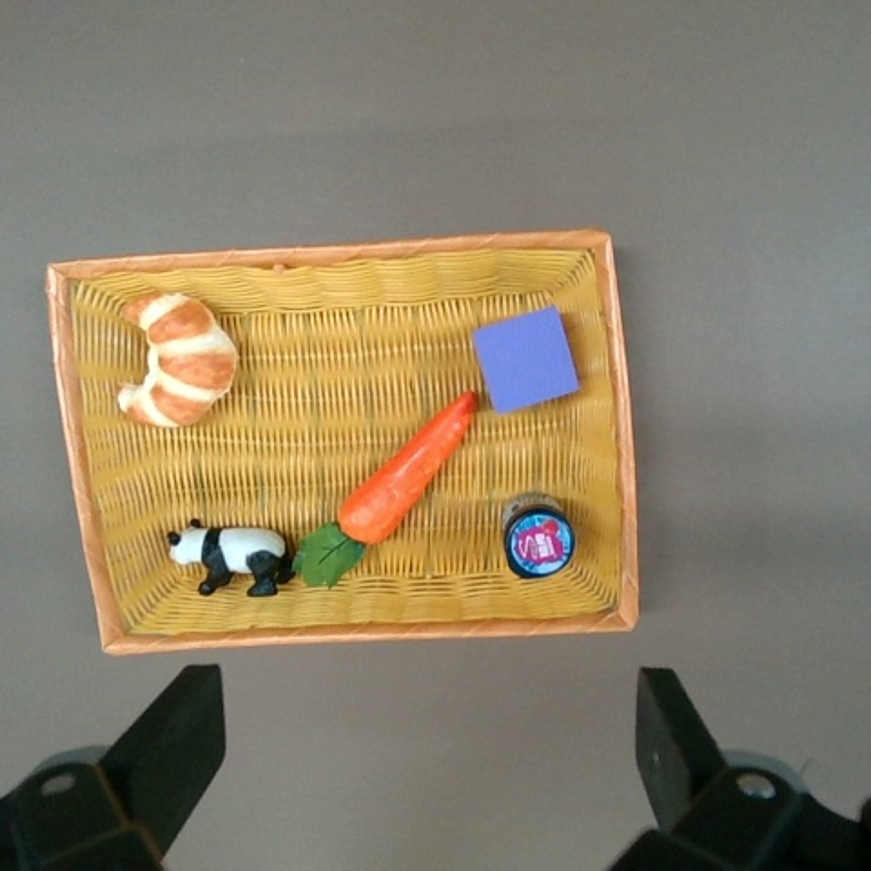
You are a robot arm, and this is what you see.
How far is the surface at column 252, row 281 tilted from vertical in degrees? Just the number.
28

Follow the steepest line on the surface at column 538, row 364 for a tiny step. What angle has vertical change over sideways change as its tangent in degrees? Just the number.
2

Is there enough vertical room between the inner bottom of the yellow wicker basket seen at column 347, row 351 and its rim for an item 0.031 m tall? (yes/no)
Yes.

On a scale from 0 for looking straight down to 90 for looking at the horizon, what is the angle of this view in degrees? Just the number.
6

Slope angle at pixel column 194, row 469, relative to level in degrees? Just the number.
3

